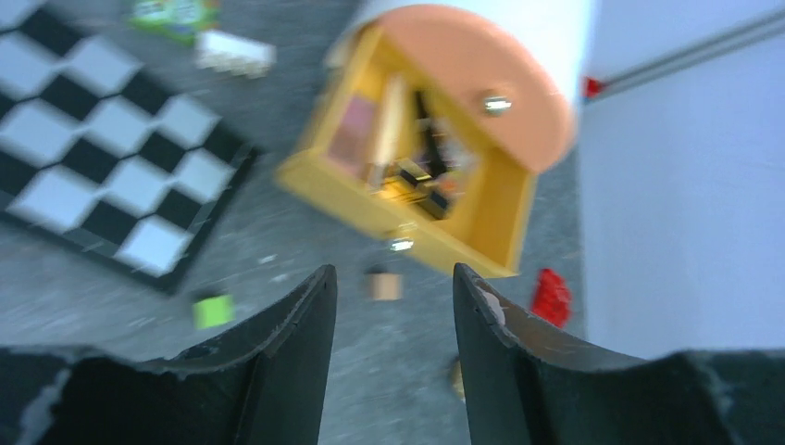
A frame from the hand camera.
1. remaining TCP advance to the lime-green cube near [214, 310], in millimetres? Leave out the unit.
88
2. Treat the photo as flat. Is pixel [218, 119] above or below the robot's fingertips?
above
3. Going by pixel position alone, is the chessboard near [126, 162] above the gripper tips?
yes
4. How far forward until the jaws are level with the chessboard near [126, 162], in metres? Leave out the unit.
0.163
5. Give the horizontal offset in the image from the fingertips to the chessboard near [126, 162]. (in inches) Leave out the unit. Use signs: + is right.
-8.6
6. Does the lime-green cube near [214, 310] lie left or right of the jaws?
left
